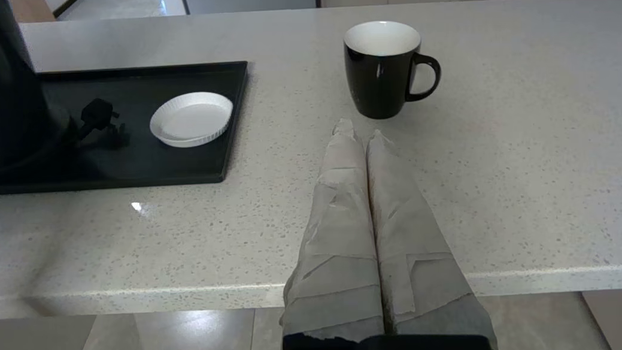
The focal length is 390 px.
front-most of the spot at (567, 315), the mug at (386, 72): The mug at (386, 72).
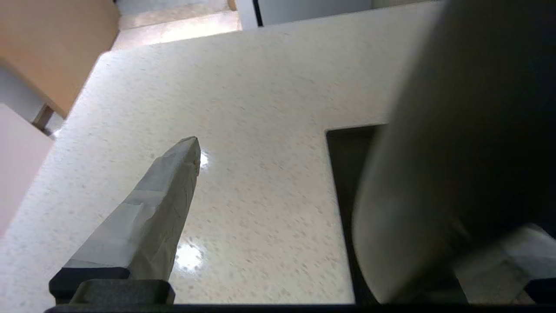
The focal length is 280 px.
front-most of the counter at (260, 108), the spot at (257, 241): The spot at (257, 241).
